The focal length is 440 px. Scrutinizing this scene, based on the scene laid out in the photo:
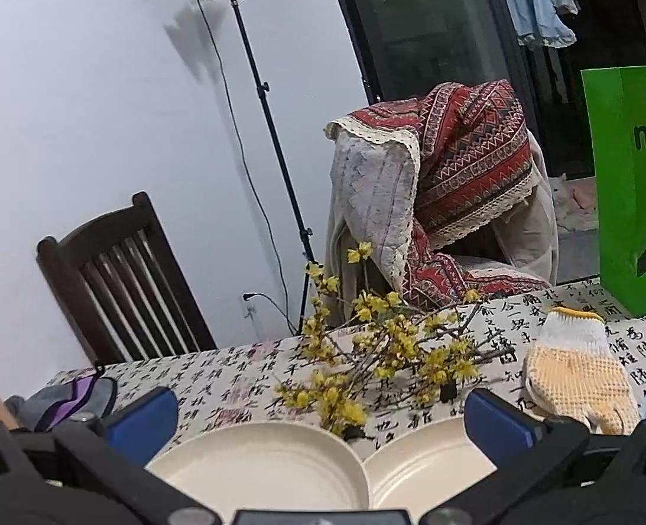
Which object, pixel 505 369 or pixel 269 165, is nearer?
pixel 505 369

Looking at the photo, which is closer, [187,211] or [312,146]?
[187,211]

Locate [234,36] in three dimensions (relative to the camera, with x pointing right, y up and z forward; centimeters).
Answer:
(-33.1, 85.8, 149.0)

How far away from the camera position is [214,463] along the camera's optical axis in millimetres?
325

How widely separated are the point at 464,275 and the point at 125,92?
3.357ft

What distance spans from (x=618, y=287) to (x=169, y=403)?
19.95 inches

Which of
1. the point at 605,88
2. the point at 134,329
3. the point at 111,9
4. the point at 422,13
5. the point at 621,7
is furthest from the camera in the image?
the point at 621,7

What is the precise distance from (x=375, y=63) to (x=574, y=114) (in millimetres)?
2073

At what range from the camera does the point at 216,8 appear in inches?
57.14

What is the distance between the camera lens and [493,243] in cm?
108.8

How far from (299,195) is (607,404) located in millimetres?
1472

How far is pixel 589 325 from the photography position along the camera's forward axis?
0.377 metres

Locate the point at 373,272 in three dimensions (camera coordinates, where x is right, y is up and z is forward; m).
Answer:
(0.129, -0.026, 1.113)

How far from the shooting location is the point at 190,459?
0.326 meters

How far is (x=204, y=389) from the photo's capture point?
0.521 m

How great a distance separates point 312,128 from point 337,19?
0.487 meters

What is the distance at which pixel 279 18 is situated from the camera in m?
1.519

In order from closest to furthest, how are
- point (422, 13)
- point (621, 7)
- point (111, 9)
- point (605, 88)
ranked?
point (605, 88), point (111, 9), point (422, 13), point (621, 7)

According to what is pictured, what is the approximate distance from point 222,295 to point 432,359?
3.795ft

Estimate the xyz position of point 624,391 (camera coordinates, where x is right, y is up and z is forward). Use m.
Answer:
(0.256, -0.105, 0.297)

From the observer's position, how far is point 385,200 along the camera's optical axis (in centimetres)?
85.7

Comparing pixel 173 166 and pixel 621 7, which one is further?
pixel 621 7

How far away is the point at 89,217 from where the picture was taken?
89.2 cm
